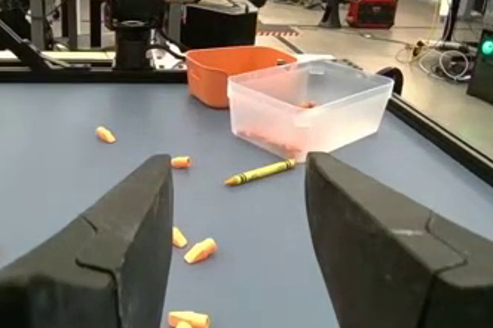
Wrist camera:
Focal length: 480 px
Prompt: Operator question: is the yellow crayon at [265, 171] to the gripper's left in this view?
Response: nope

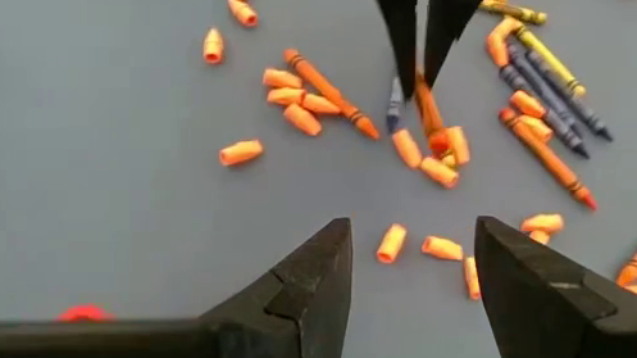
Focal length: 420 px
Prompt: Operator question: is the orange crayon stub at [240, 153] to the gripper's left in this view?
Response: yep

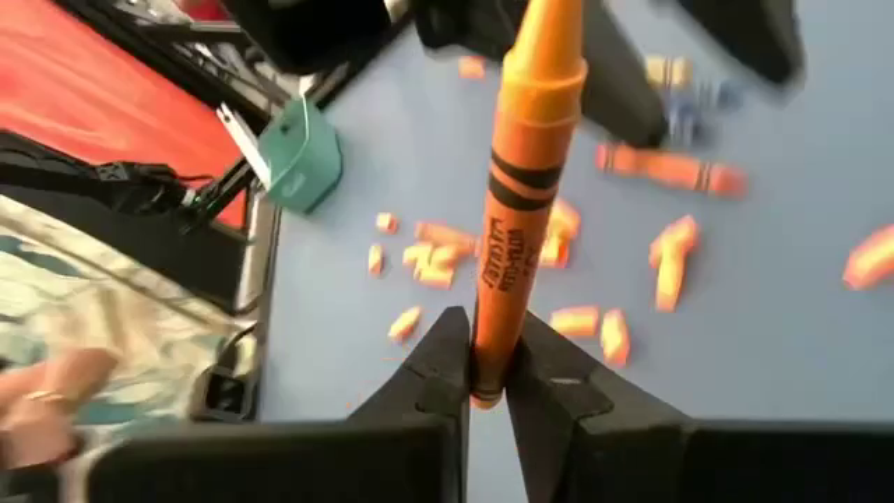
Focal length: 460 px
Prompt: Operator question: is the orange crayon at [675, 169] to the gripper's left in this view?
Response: nope

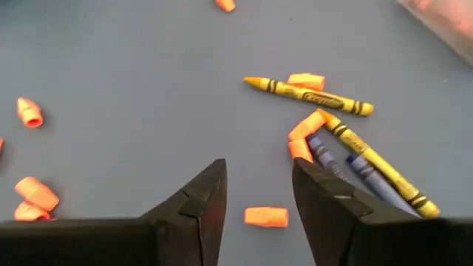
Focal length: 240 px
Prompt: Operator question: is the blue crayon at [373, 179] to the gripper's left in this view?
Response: nope

